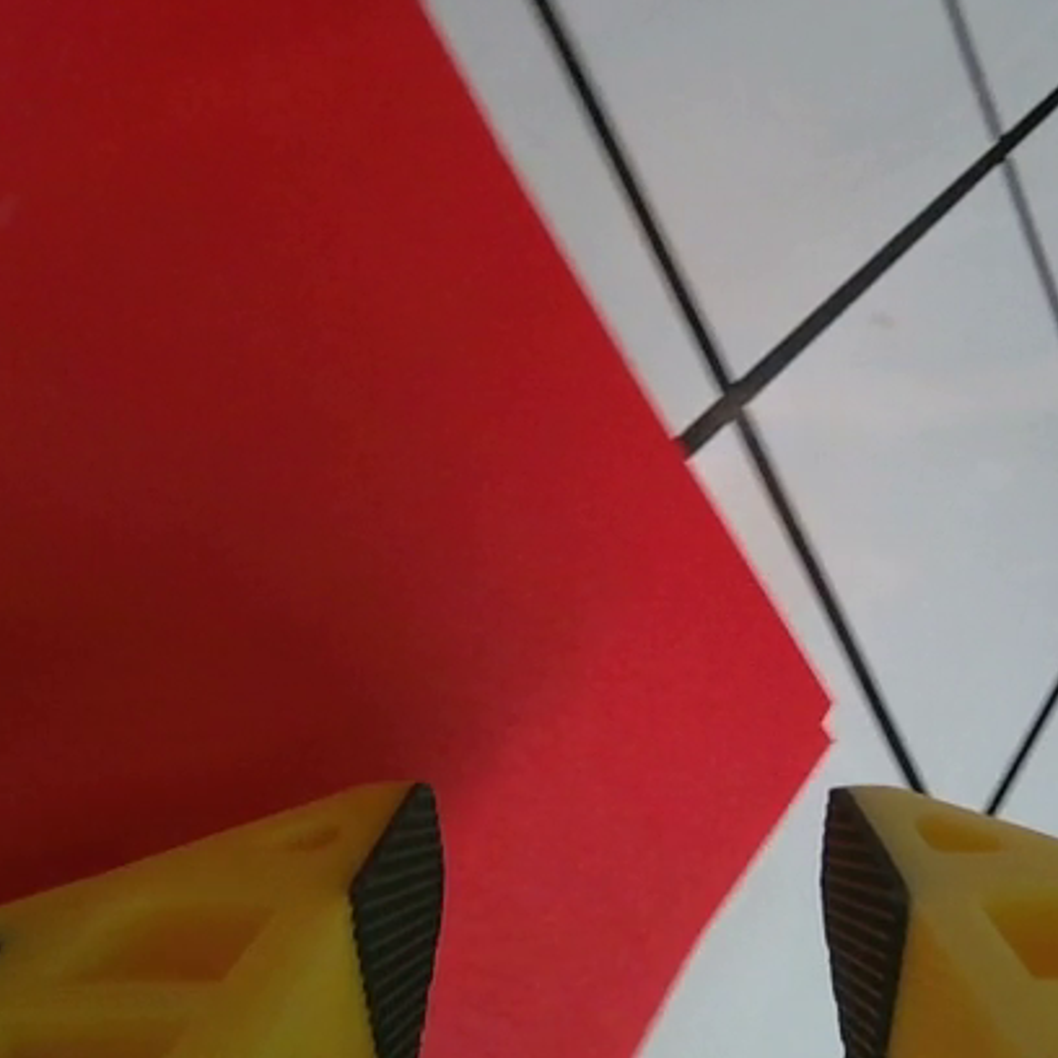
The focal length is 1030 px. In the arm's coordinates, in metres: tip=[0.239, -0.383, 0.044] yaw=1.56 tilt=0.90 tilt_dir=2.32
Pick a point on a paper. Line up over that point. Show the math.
Paper: at (185, 348)
Going straight down, the gripper lands at: (443, 779)
Gap right in the image: about -0.030 m
Gap up in the image: about 0.045 m
Image right, in the arm's axes = (cos(yaw), sin(yaw)) = (cos(1.56), sin(1.56)) = (0.011, 1.000)
Image up, in the arm's axes = (-sin(yaw), cos(yaw)) = (-1.000, 0.011)
Move = gap right * image right + gap up * image up = -0.030 * (0.011, 1.000) + 0.045 * (-1.000, 0.011) = (-0.045, -0.030) m
Target = tip + move = (0.239, -0.383) + (-0.045, -0.030) = (0.194, -0.413) m
Distance to move = sqrt((-0.045)^2 + (-0.030)^2) = 0.054 m
Already lined up (within 0.02 m)? 0.054 >= 0.02, so no
